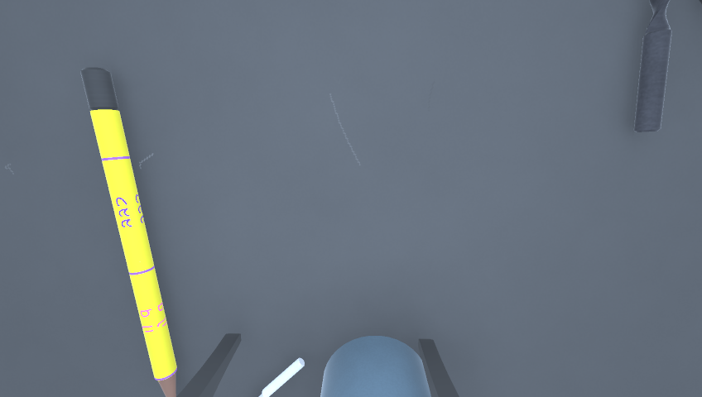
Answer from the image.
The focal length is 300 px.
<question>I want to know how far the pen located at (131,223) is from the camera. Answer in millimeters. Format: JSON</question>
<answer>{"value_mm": 116}</answer>
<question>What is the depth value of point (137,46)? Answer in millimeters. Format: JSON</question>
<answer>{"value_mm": 111}</answer>
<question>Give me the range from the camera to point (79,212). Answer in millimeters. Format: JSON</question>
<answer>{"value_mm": 124}</answer>
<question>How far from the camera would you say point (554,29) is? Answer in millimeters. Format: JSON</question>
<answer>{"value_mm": 107}</answer>
